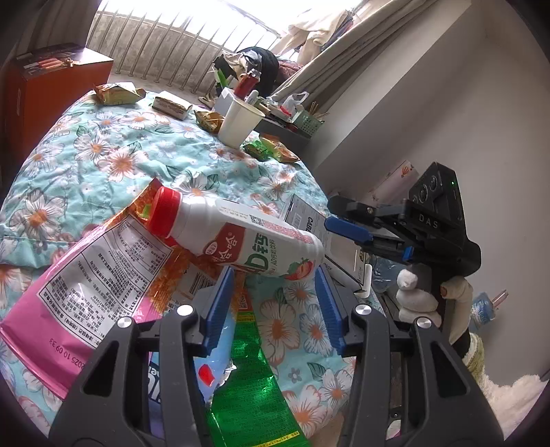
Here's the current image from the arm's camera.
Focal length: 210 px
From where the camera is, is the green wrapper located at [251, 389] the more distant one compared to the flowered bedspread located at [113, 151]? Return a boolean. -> False
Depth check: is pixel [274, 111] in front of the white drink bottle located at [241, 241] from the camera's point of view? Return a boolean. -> False
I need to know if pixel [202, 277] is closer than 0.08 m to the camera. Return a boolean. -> False
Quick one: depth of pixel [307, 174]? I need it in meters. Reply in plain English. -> Relative to the camera, pixel [307, 174] sits at a depth of 0.540 m.
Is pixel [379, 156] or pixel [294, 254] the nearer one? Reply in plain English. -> In the comparison between pixel [379, 156] and pixel [294, 254], the closer to the camera is pixel [294, 254].
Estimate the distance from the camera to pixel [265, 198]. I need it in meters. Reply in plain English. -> Pixel [265, 198] is at a depth of 0.349 m.
